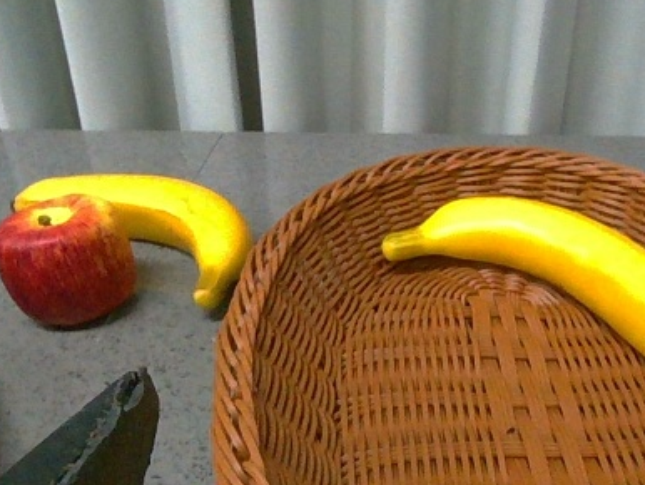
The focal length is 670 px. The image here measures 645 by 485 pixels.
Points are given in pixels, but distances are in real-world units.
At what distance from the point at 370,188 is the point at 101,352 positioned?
17.0 cm

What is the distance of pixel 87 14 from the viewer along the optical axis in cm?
59.3

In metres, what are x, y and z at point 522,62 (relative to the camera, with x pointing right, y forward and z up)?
(0.182, 0.594, 0.163)

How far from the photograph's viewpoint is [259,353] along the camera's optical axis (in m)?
0.27

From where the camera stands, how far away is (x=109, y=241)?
1.201ft

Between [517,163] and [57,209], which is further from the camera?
[517,163]

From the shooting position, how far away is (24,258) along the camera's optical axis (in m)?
0.35

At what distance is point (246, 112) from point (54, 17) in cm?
19.7

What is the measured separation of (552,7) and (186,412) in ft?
1.50

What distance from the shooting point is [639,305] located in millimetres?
310

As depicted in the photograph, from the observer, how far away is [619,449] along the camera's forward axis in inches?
10.82

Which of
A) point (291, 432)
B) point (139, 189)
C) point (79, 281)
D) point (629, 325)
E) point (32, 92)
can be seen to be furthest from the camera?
point (32, 92)

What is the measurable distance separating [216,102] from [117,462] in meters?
0.57

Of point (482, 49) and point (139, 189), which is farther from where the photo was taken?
point (482, 49)

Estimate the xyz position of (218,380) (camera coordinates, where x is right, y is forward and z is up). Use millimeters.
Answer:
(-37, 240, -49)

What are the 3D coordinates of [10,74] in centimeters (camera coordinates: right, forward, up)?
(-28.9, 62.6, 15.6)

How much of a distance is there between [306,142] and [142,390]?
52.3 cm

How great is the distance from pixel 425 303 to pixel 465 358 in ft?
0.15

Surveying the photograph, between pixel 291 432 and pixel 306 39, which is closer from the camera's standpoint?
pixel 291 432

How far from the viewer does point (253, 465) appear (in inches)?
7.99

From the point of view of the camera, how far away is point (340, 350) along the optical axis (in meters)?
0.33

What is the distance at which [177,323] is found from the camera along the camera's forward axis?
37.5 centimetres

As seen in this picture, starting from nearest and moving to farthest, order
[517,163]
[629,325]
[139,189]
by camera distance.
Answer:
1. [629,325]
2. [517,163]
3. [139,189]
